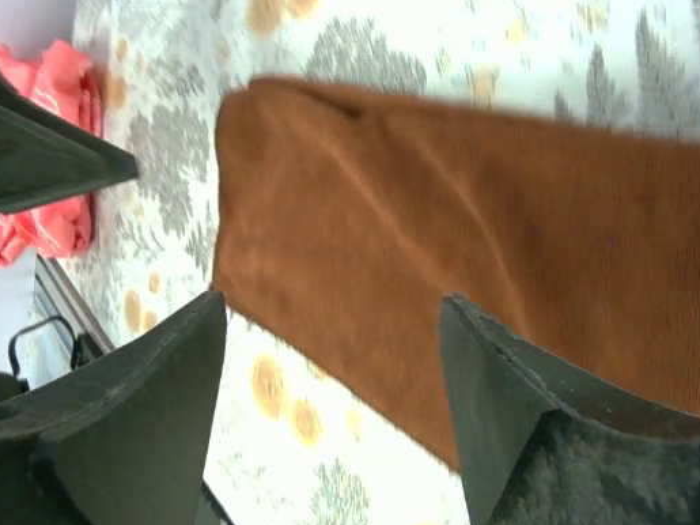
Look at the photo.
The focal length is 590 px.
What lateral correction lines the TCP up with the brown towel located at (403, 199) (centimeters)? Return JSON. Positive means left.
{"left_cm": -3.2}
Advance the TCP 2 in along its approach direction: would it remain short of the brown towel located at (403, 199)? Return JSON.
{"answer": true}
